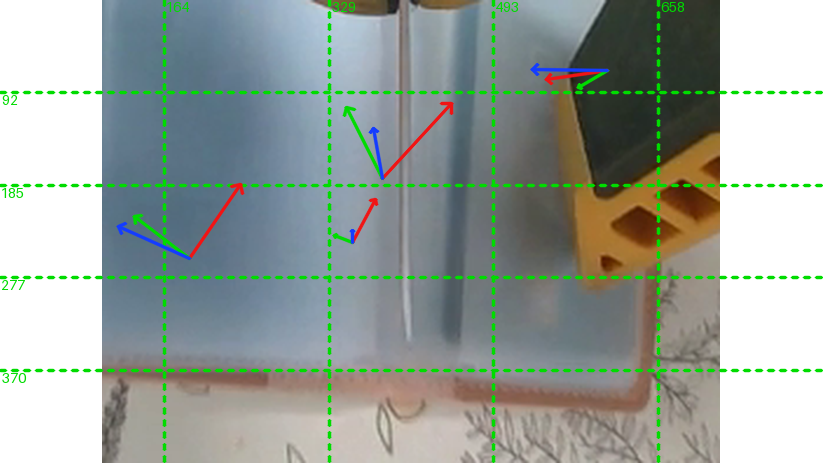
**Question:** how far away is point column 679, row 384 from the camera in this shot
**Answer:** 9.1 in

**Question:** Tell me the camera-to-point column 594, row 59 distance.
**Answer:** 6.9 in

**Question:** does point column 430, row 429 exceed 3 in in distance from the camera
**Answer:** yes

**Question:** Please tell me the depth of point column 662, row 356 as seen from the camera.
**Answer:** 9.0 in

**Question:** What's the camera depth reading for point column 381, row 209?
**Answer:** 7.0 in

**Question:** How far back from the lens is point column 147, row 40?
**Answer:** 6.1 in

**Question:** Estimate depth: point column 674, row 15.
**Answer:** 6.1 in

